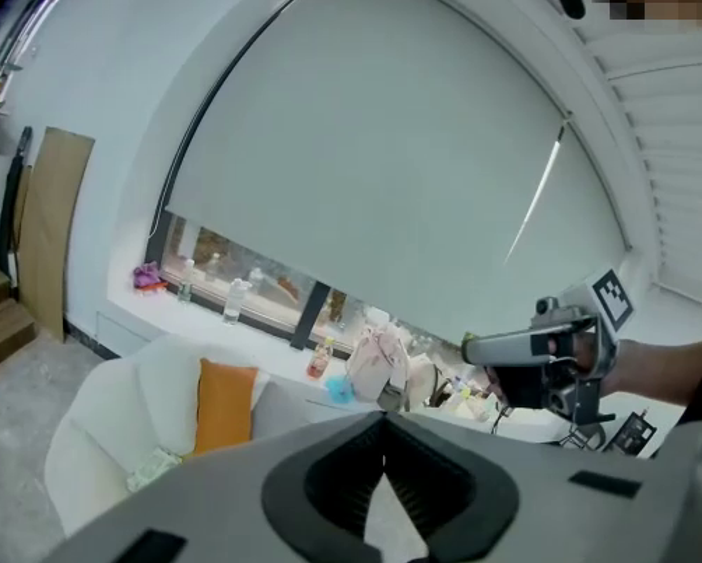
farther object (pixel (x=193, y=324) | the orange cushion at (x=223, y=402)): pixel (x=193, y=324)
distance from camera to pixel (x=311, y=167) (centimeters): 91.3
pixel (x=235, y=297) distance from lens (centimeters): 99.2
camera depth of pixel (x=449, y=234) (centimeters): 97.9
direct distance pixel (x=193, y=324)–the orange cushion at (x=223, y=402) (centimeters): 49.8
